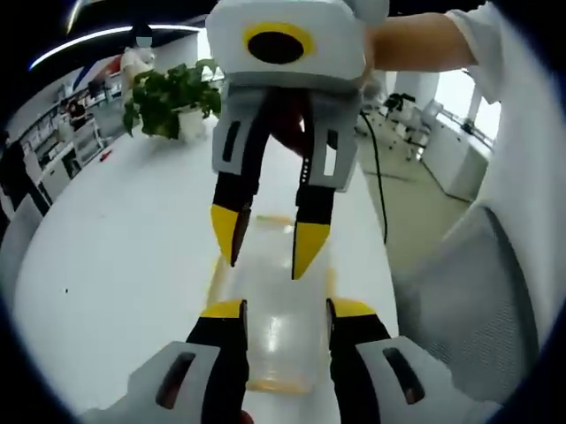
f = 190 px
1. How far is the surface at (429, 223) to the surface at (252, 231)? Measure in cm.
approx. 176.1 centimeters
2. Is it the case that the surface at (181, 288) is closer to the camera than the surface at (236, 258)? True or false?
false
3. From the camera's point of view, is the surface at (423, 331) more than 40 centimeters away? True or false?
false
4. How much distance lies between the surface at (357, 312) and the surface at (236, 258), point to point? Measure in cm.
approx. 9.4 centimeters
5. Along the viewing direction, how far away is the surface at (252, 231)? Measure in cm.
approx. 29.6 centimeters
